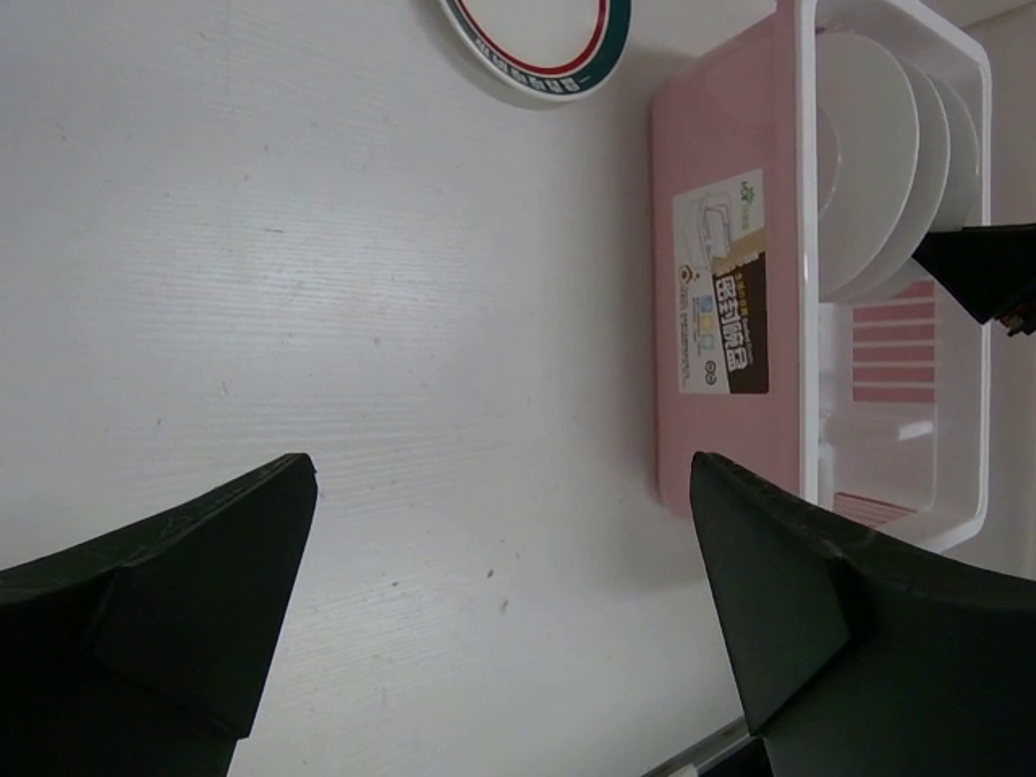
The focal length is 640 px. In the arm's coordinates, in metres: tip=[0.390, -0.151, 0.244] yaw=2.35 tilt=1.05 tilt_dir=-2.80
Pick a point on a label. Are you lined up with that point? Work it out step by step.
Label: at (721, 217)
Going straight down, the gripper lands at: (254, 436)
Offset right in the image ≈ 0.290 m
Offset up in the image ≈ 0.145 m
Image right, in the arm's axes = (cos(yaw), sin(yaw)) = (cos(2.35), sin(2.35)) = (-0.703, 0.711)
Image up, in the arm's axes = (-sin(yaw), cos(yaw)) = (-0.711, -0.703)
Move = offset right · image right + offset up · image up = 0.290 · (-0.703, 0.711) + 0.145 · (-0.711, -0.703) = (-0.307, 0.104) m
Target = tip + move = (0.390, -0.151) + (-0.307, 0.104) = (0.083, -0.047) m
Length of the move = √((-0.307)² + 0.104²) = 0.324 m
Lined up (within 0.02 m)? 0.324 ≥ 0.02, so no
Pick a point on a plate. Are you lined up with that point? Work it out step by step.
Plate: at (865, 96)
Going straight down, the gripper lands at: (254, 436)
Offset right in the image ≈ 0.316 m
Offset up in the image ≈ 0.203 m
Image right, in the arm's axes = (cos(yaw), sin(yaw)) = (cos(2.35), sin(2.35)) = (-0.703, 0.711)
Image up, in the arm's axes = (-sin(yaw), cos(yaw)) = (-0.711, -0.703)
Move = offset right · image right + offset up · image up = 0.316 · (-0.703, 0.711) + 0.203 · (-0.711, -0.703) = (-0.366, 0.082) m
Target = tip + move = (0.390, -0.151) + (-0.366, 0.082) = (0.024, -0.069) m
Length of the move = √((-0.366)² + 0.082²) = 0.375 m
Lined up (within 0.02 m)? 0.375 ≥ 0.02, so no
